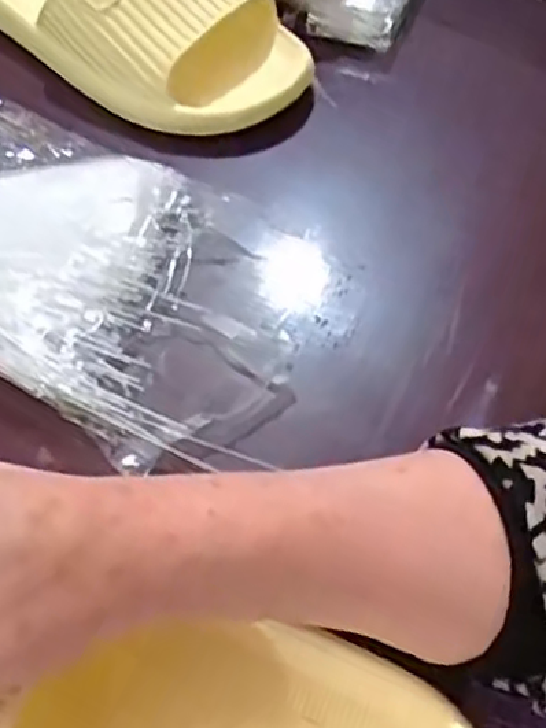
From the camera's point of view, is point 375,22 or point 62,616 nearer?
point 62,616

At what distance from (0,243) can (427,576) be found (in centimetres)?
25.1

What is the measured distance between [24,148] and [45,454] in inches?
6.66

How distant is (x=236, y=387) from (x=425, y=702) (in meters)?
0.159

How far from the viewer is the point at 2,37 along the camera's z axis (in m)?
0.530

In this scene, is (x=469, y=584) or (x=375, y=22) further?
(x=375, y=22)

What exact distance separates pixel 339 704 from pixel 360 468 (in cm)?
8.6

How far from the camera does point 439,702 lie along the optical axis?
302mm

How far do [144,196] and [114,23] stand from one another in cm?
10.7

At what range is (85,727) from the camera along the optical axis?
0.309 m

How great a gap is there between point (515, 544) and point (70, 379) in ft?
0.665

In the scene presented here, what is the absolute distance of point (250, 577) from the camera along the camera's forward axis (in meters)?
0.263

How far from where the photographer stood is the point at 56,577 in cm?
23.3

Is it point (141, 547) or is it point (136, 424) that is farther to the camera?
point (136, 424)

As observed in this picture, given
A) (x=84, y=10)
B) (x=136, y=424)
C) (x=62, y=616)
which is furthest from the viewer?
(x=84, y=10)

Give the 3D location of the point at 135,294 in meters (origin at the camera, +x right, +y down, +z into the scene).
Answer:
(-0.064, -0.033, 0.413)

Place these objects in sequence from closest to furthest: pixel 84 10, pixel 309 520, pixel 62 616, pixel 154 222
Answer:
1. pixel 62 616
2. pixel 309 520
3. pixel 154 222
4. pixel 84 10

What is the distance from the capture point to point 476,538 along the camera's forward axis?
284 mm

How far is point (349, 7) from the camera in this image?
0.509 meters

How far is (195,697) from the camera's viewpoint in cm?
31.8

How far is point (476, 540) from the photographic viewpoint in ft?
0.930

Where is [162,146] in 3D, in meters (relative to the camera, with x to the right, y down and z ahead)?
(-0.061, -0.120, 0.482)

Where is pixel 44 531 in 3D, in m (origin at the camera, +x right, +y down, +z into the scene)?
(-0.060, 0.044, 0.234)
